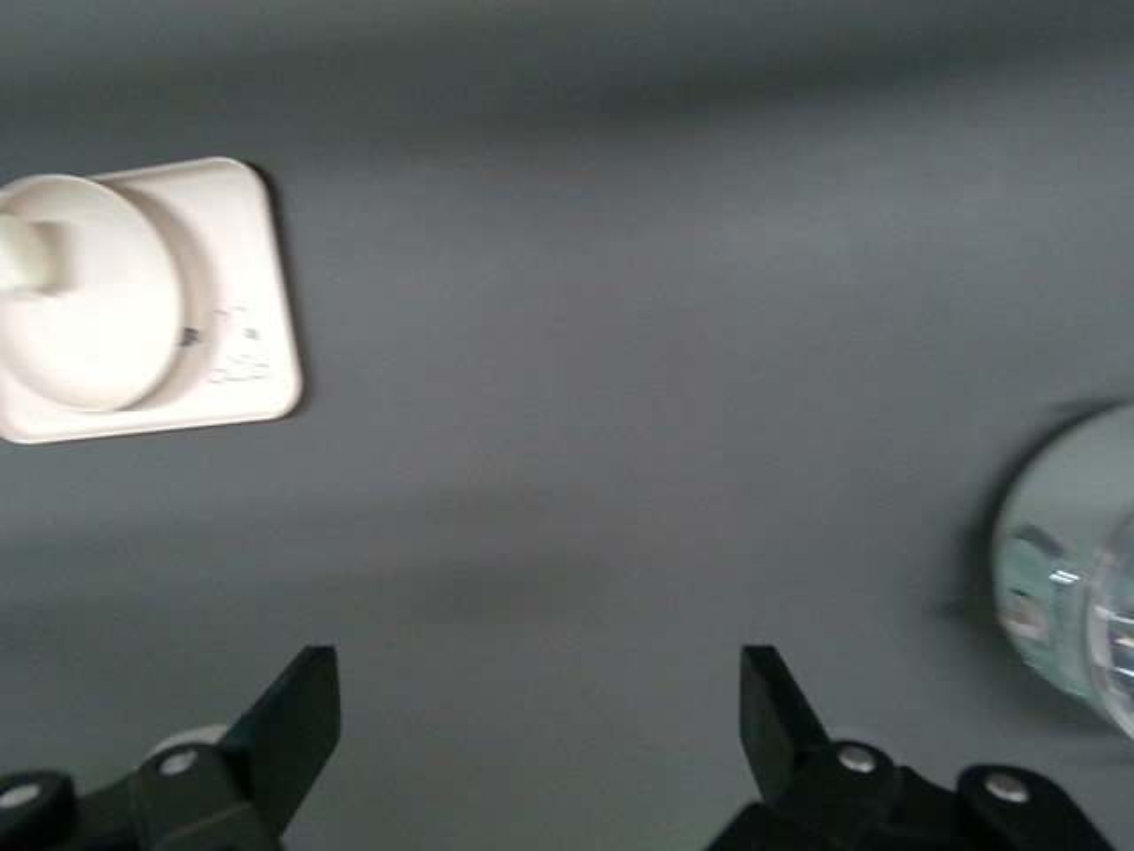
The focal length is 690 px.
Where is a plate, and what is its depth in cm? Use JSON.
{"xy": [89, 344], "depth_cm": 61.6}
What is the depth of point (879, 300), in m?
0.539
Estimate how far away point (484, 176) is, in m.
0.553
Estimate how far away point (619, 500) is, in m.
0.594
